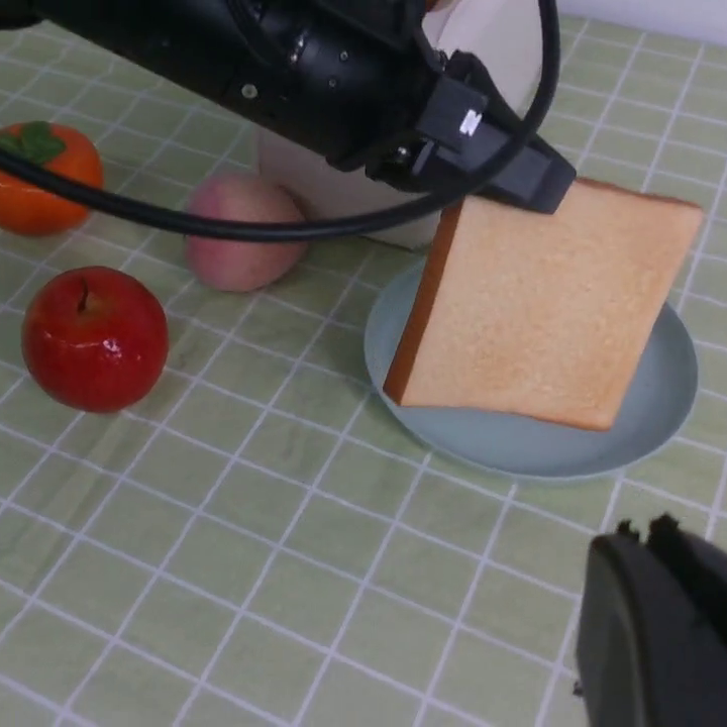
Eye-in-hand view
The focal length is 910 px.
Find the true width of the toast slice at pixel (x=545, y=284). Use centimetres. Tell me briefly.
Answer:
The toast slice at pixel (x=545, y=284): about 11.2 centimetres.
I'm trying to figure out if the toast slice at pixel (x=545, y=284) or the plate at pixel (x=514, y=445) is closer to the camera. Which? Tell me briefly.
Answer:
I'd say the toast slice.
